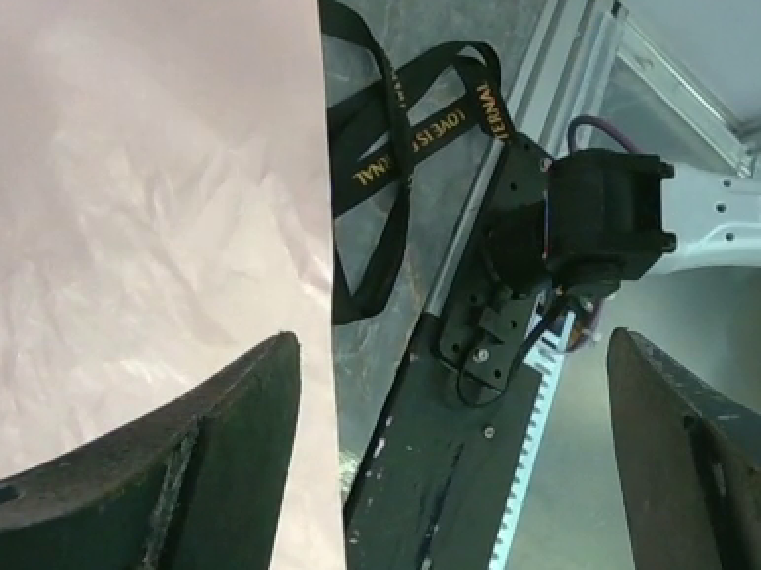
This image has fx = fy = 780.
is the paper at pixel (75, 202) more right than the gripper fingers
Reply YES or NO. -> NO
How far ahead of the fingertips is the paper at pixel (75, 202), measured along the gripper's pointing direction? In meters, please. -> ~0.197 metres
